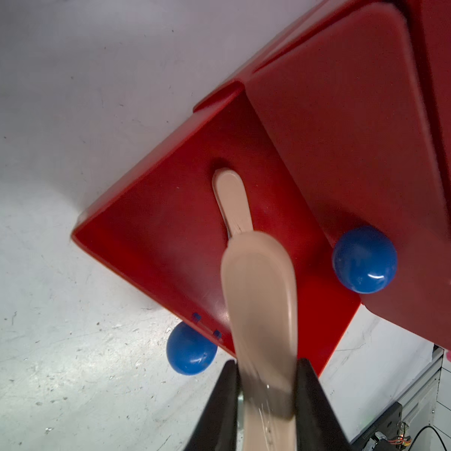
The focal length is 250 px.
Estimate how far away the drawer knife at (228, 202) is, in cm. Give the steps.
Physical span: about 2.3 cm
Edges: (218, 206), (247, 197)
Span in pixels = sqrt((247 - 218)^2 + (206 - 197)^2) = 30 px
Depth = focal length * physical span / span in pixels = 250 * 2.3 / 30 = 19.2 cm
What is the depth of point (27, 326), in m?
0.140
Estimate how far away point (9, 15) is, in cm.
12.0
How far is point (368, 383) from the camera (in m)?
0.395
